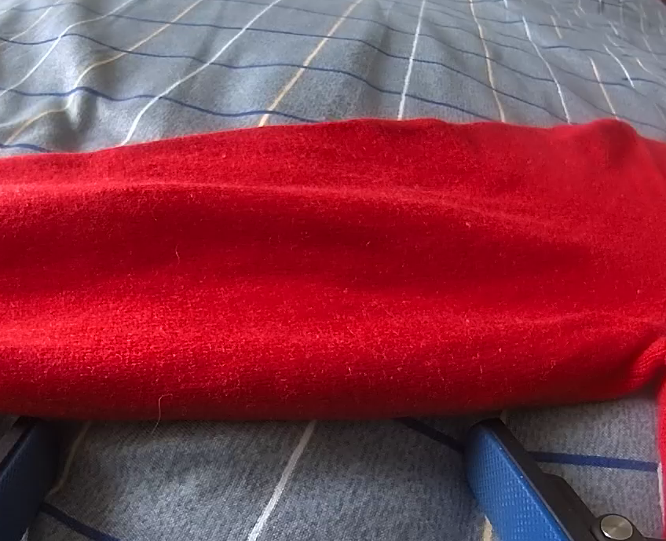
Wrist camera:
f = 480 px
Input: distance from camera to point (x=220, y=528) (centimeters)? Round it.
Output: About 8 centimeters.
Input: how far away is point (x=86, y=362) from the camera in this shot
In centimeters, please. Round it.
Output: About 8 centimeters.
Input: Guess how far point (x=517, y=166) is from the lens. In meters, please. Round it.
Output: About 0.17 meters.
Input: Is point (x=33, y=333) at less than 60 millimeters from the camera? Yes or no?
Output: No.
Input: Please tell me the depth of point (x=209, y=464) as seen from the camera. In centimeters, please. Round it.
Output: About 8 centimeters.
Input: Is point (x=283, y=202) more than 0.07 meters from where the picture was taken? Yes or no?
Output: Yes.
